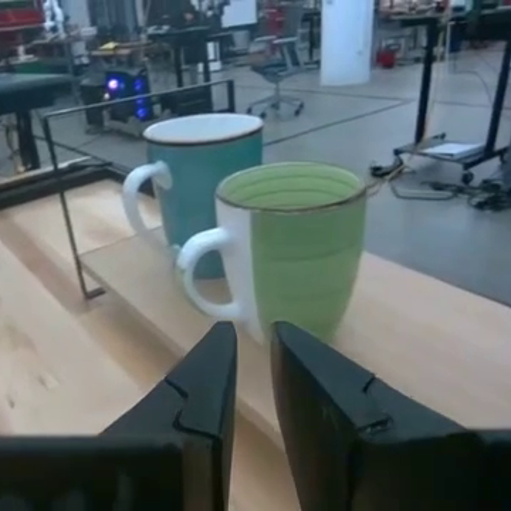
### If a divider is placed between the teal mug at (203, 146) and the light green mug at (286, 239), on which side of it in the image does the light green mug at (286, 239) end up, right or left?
Right.

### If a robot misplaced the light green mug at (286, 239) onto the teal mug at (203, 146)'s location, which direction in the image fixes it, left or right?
Right.

